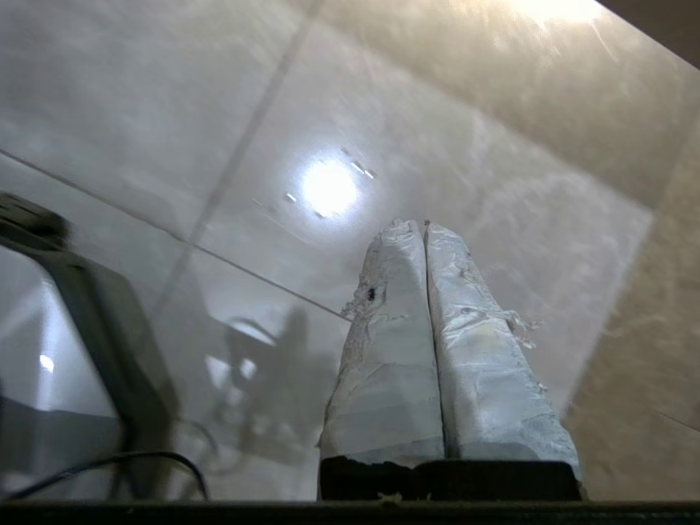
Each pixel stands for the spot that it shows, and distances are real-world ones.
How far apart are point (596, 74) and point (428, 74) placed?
0.25 m

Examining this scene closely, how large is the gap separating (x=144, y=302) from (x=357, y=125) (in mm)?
346

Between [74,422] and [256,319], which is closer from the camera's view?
[74,422]

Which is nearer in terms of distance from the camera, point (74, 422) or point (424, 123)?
point (74, 422)

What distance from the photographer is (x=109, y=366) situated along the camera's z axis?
1.308 ft

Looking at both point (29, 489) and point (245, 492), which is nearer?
point (29, 489)

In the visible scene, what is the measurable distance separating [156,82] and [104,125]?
0.261 feet

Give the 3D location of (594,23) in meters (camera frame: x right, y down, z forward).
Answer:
(0.349, -0.340, 0.644)

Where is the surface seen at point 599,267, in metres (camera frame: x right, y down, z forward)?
(0.357, 0.007, 0.647)

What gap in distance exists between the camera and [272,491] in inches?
24.37

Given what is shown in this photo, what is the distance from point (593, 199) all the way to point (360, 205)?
334mm

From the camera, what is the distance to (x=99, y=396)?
378mm

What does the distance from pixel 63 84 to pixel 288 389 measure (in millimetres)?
456

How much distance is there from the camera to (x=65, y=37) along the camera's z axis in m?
0.58

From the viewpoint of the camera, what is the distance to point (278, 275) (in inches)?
23.90

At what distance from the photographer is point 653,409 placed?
51.6cm

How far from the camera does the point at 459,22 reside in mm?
624

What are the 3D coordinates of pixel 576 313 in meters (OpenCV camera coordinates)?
(0.322, 0.072, 0.645)

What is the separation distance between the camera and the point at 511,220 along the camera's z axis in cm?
63.5

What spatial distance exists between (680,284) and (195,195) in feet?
2.01

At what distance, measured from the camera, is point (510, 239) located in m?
0.64
